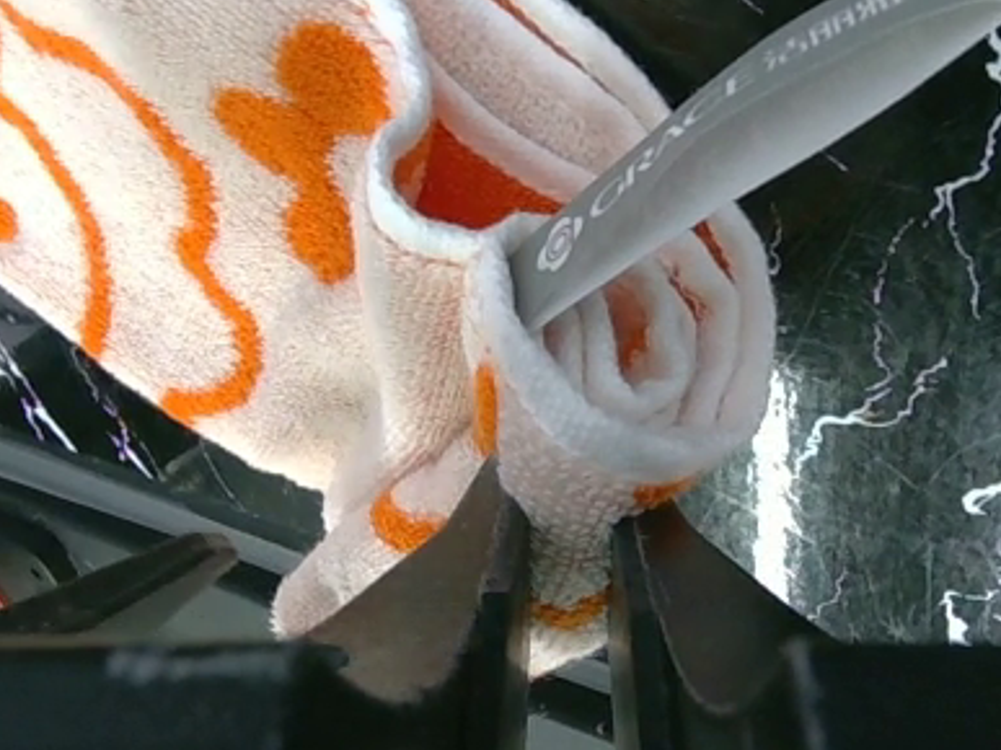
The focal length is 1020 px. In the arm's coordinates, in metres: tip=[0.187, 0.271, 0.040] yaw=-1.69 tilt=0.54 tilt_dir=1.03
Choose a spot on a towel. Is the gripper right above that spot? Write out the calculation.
Towel: pixel (143, 40)
Spot straight below the gripper: (660, 351)
Offset right in the image ≈ -0.081 m
Offset up in the image ≈ 0.047 m
Image right, in the arm's axes = (cos(yaw), sin(yaw)) = (cos(-1.69), sin(-1.69)) = (-0.119, -0.993)
Image up, in the arm's axes = (-sin(yaw), cos(yaw)) = (0.993, -0.119)
Move = offset right × image right + offset up × image up = -0.081 × (-0.119, -0.993) + 0.047 × (0.993, -0.119) = (0.056, 0.075) m
Goal = tip + move = (0.187, 0.271) + (0.056, 0.075) = (0.243, 0.346) m
Length of the move = √(0.056² + 0.075²) = 0.094 m
Lined up (within 0.02 m)? 0.094 ≥ 0.02, so no
